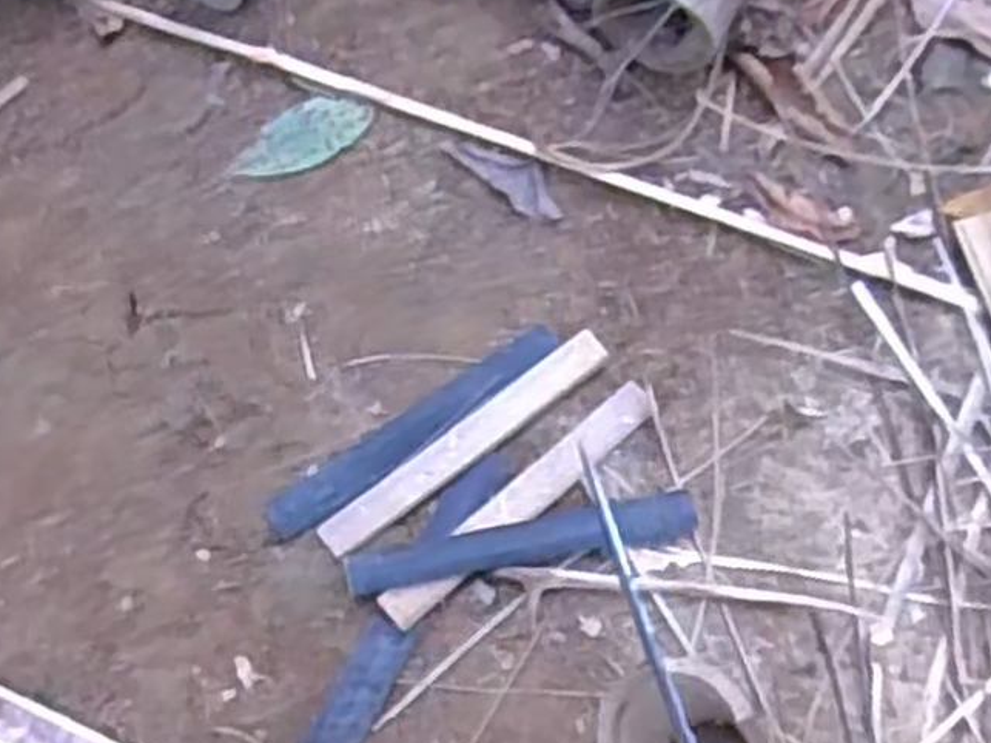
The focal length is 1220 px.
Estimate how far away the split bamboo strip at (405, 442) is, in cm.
75.8
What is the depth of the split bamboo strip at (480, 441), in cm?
75.4
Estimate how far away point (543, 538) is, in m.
0.723
